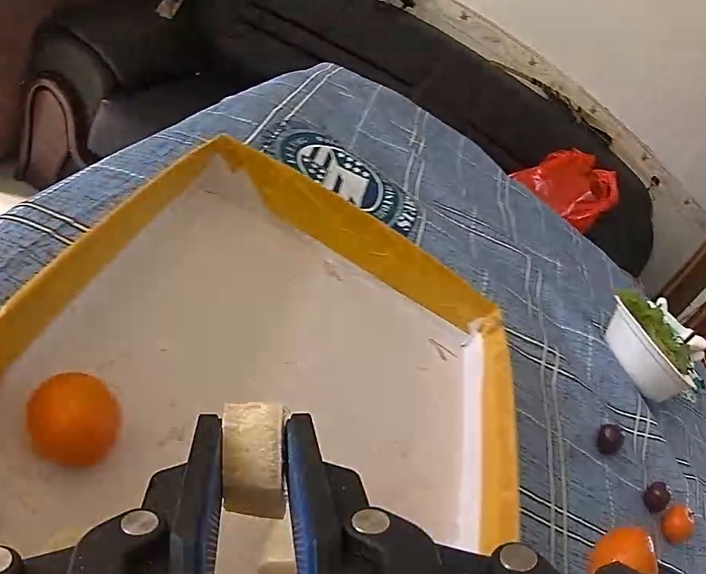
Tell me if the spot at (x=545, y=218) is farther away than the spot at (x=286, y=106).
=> Yes.
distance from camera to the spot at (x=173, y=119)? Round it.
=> About 43 inches.
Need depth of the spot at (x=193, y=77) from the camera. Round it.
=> About 52 inches.
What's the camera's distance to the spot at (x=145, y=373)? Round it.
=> About 8 inches.
